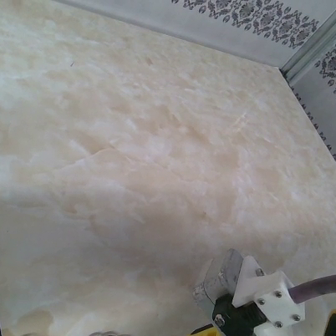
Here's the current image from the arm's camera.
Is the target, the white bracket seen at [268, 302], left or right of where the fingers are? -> To center on the white bracket seen at [268, 302], the arm must translate right.
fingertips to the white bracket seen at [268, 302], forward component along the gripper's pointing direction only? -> The white bracket seen at [268, 302] lies ahead of the gripper tips, along the gripper axis, by 0.046 meters.
